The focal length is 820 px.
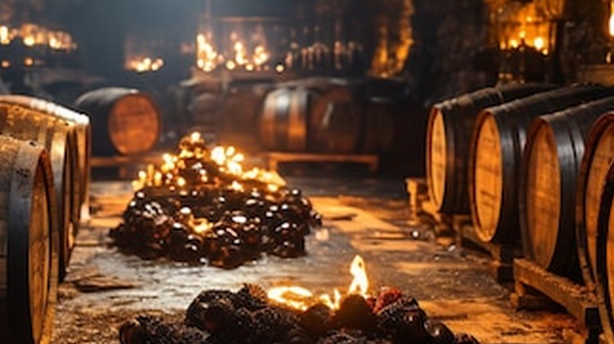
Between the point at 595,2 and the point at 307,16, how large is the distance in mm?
13457

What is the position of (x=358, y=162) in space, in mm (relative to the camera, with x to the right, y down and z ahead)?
(675, -128, 11141)

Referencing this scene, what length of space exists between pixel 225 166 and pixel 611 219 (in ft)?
16.4

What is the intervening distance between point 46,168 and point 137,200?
3.57 m

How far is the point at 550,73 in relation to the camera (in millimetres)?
7896

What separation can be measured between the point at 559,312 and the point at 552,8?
4032mm

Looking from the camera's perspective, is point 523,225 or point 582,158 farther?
point 523,225

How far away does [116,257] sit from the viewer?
594 cm

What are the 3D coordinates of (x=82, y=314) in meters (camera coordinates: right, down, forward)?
(-1.23, 0.79, 4.42)

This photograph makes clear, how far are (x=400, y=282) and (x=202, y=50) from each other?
13509 millimetres

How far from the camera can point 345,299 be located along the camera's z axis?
3.93m

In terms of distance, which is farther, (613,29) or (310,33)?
(310,33)

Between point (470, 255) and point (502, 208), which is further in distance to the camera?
point (470, 255)

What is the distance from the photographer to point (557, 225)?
4.43m

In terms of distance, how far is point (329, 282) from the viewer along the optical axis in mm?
5411

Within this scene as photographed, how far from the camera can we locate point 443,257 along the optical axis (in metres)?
6.28

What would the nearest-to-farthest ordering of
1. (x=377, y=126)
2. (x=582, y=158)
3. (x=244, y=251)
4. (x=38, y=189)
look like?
(x=38, y=189), (x=582, y=158), (x=244, y=251), (x=377, y=126)

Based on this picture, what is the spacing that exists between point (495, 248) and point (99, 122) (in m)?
6.08

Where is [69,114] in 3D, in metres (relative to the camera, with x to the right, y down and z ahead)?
(-1.94, -0.47, 6.56)

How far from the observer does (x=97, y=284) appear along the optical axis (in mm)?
5068

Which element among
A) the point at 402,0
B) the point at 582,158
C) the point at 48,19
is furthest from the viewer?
the point at 48,19

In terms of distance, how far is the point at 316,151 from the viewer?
10.8 m

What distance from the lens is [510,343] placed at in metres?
4.21
